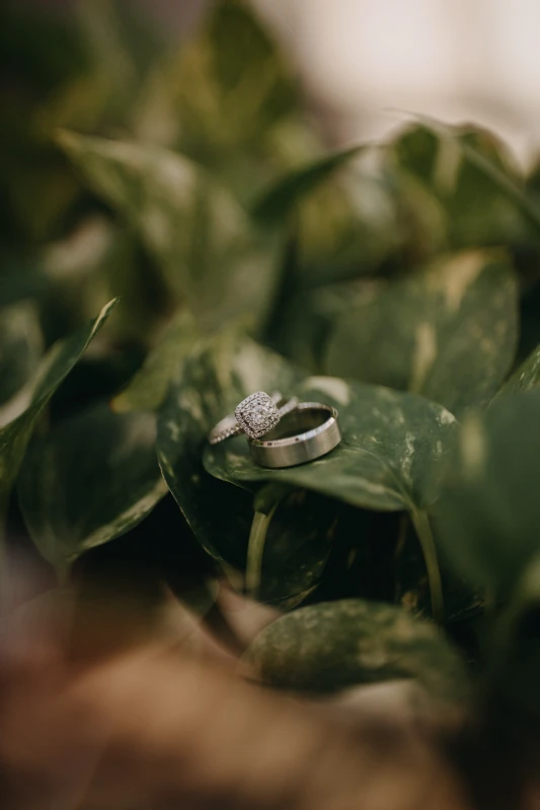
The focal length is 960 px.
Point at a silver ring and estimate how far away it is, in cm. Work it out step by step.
Location: (299, 436)
Opposite edges: (253, 460), (336, 417)
Apparent size = sqrt((336 - 253)**2 + (460 - 417)**2) = 93 px
True size ~ 2.2 cm
Depth = focal length * true size / apparent size = 960 * 2.2 / 93 = 22.7 cm
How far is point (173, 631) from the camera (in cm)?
24.1
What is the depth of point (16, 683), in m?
0.248
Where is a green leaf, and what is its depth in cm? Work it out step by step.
Location: (364, 453)
Opposite edges: (206, 459), (451, 442)
Apparent size = sqrt((451 - 206)**2 + (459 - 442)**2) = 246 px
True size ~ 5.2 cm
Depth = focal length * true size / apparent size = 960 * 5.2 / 246 = 20.3 cm
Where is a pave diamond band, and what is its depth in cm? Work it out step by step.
Location: (252, 416)
Opposite edges: (208, 437), (295, 397)
Apparent size = sqrt((295 - 208)**2 + (437 - 397)**2) = 96 px
True size ~ 2.3 cm
Depth = focal length * true size / apparent size = 960 * 2.3 / 96 = 23.0 cm
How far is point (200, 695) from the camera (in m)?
0.232
